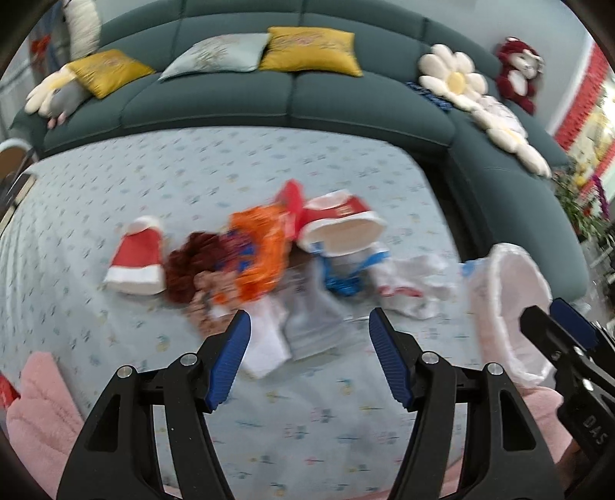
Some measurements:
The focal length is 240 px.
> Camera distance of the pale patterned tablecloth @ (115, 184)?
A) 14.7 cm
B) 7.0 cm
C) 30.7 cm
C)
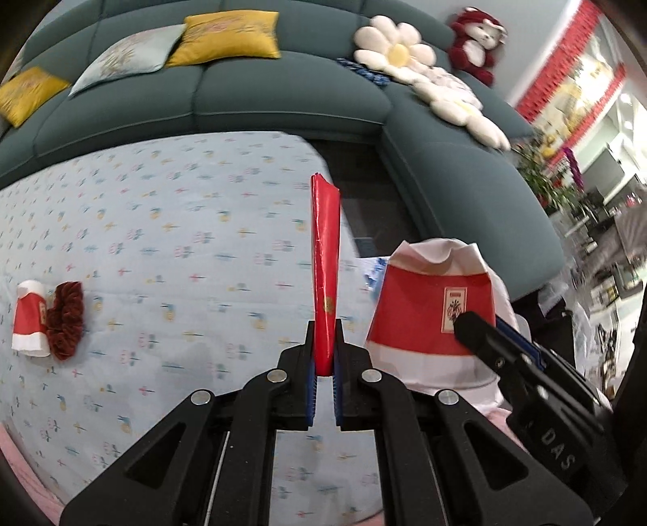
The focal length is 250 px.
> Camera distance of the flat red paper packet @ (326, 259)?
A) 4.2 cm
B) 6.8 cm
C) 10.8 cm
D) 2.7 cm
C)
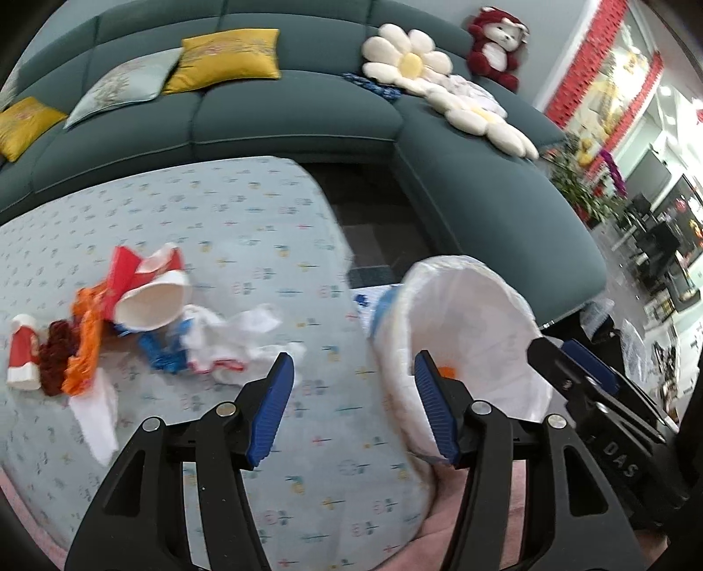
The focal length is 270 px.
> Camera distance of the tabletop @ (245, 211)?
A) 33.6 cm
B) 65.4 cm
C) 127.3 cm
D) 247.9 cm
A)
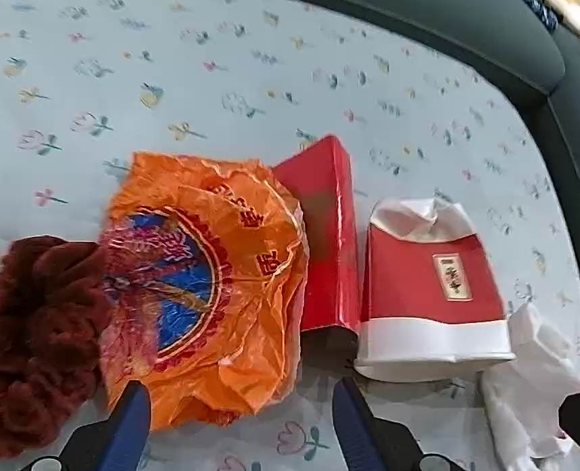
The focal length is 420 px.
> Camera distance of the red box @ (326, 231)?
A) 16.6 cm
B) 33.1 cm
A)
